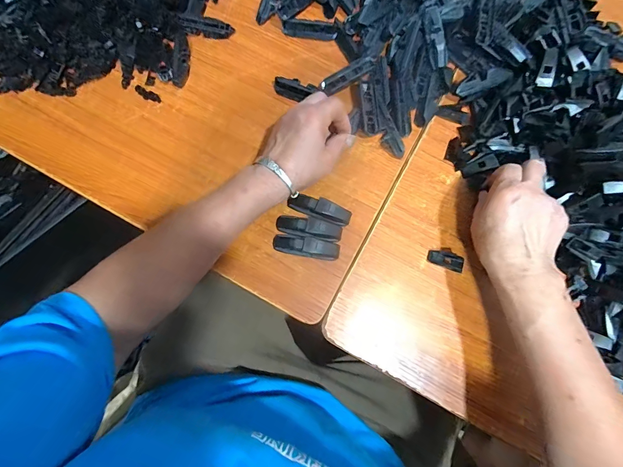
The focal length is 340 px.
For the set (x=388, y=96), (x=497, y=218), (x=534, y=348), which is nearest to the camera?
(x=534, y=348)

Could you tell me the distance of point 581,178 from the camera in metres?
0.37

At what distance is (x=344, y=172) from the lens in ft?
1.41

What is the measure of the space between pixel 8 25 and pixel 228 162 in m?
0.32

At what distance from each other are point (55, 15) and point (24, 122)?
138 mm

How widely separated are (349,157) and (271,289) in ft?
0.62

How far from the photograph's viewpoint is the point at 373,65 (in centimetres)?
44.4

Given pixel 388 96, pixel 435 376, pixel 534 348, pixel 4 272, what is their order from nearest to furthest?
pixel 534 348 → pixel 435 376 → pixel 388 96 → pixel 4 272

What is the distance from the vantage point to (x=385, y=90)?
43.3cm

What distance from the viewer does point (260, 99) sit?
0.45 metres

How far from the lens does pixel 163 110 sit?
0.44 meters

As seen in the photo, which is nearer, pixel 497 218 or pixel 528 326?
pixel 528 326

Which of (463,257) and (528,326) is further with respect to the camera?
(463,257)

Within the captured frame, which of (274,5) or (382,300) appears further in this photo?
(274,5)

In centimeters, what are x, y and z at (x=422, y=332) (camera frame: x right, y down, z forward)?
(12.8, 11.4, 39.6)

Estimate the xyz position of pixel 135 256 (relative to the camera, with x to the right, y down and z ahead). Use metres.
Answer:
(-0.156, 0.020, 0.302)

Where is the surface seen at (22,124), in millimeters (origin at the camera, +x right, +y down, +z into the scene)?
(-366, -138, 427)

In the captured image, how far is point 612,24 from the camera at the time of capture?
482 millimetres

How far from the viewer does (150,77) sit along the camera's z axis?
17.31 inches

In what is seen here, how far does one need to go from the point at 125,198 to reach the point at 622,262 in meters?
0.58

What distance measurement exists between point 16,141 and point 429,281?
52.8 centimetres

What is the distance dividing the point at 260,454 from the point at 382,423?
0.821ft

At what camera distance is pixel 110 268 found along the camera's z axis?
29.9cm
